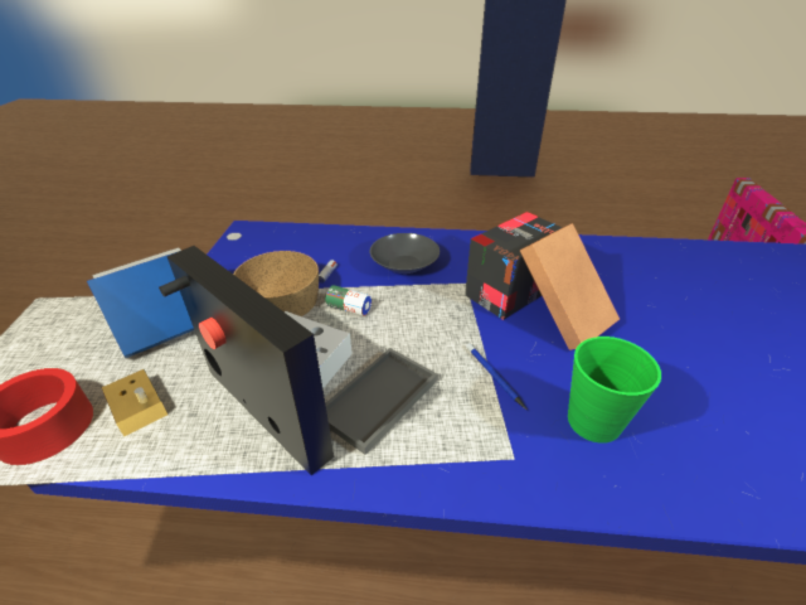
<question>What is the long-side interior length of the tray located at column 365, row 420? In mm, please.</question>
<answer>about 128 mm</answer>
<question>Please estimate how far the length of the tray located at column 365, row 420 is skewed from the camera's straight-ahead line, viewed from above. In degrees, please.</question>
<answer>about 38 deg</answer>
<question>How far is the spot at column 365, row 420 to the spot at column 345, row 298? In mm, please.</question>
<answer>about 207 mm</answer>
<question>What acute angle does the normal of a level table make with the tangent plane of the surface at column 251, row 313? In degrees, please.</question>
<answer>about 90 deg</answer>
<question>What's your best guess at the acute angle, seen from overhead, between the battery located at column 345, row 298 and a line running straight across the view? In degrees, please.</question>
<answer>about 24 deg</answer>
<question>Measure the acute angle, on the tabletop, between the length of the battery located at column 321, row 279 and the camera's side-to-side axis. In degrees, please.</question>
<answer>about 73 deg</answer>
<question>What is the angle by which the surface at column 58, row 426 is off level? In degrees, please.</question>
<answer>about 90 deg</answer>
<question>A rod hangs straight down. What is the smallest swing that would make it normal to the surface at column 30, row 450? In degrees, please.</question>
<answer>about 90 deg</answer>
